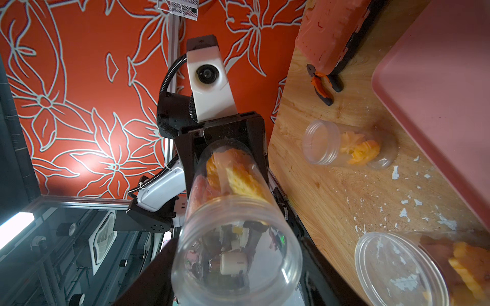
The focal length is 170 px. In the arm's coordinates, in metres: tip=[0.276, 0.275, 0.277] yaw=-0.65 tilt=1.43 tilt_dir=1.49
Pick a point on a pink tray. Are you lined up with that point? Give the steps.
Pink tray: pixel (431, 77)
Where the gripper would land if it went straight down: right of the picture
Offset right in the picture ~ 0.022 m (as if seen from straight overhead; perspective puts the point's pixel left of the landing spot)
Offset up in the picture ~ 0.191 m
Picture right, in the arm's axes = (cos(yaw), sin(yaw)) = (cos(-0.65), sin(-0.65)) = (0.796, -0.605)
Picture up, in the arm's axes = (-sin(yaw), cos(yaw)) = (0.605, 0.796)
Move = offset right * picture right + offset up * picture up = 0.022 * (0.796, -0.605) + 0.191 * (0.605, 0.796) = (0.133, 0.139) m
Target = tip + move = (0.276, 0.275) + (0.133, 0.139) = (0.409, 0.414) m
Distance to move = sqrt(0.133**2 + 0.139**2) = 0.192 m
Lined up (within 0.02 m)? 0.192 >= 0.02, so no
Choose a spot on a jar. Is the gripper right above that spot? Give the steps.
Jar: pixel (337, 144)
Where the gripper would land if it went straight down: right of the picture
Offset right in the picture ~ -0.057 m
Offset up in the picture ~ 0.121 m
Picture right, in the arm's axes = (cos(yaw), sin(yaw)) = (cos(-0.65), sin(-0.65)) = (0.796, -0.605)
Picture up, in the arm's axes = (-sin(yaw), cos(yaw)) = (0.605, 0.796)
Move = offset right * picture right + offset up * picture up = -0.057 * (0.796, -0.605) + 0.121 * (0.605, 0.796) = (0.028, 0.131) m
Target = tip + move = (0.276, 0.275) + (0.028, 0.131) = (0.304, 0.406) m
Distance to move = sqrt(0.028**2 + 0.131**2) = 0.134 m
Lined up (within 0.02 m)? 0.134 >= 0.02, so no
